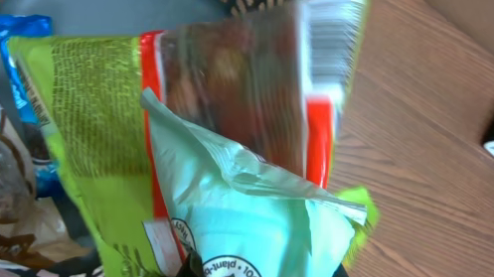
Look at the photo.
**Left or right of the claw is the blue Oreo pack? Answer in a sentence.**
In the photo, the blue Oreo pack is found to the left of the gripper.

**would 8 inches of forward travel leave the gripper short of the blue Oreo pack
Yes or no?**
yes

